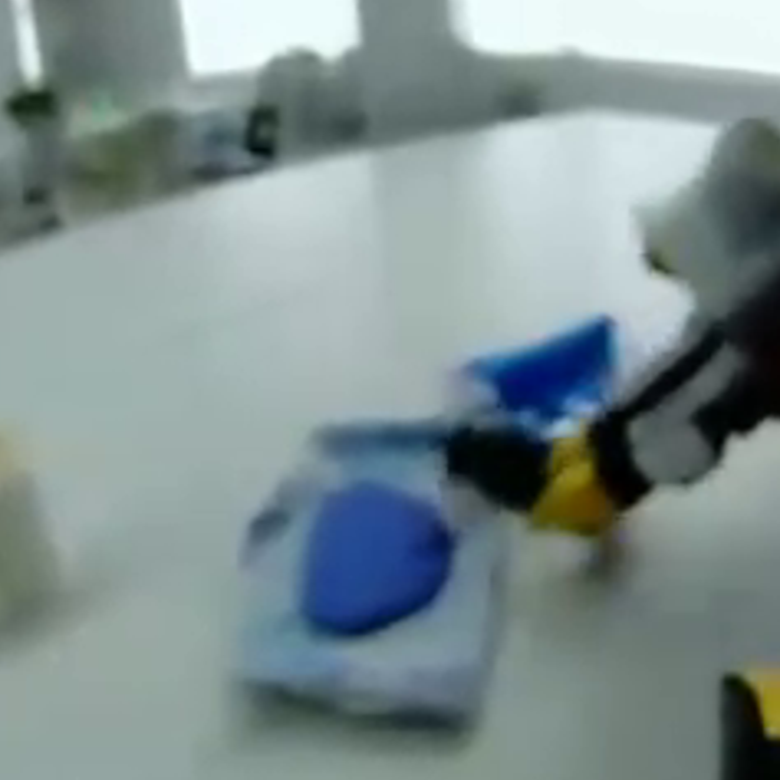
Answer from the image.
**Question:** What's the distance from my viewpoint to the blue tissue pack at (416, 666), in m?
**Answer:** The depth is 0.279 metres.

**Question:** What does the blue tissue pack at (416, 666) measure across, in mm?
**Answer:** Around 136 millimetres, I'd say.

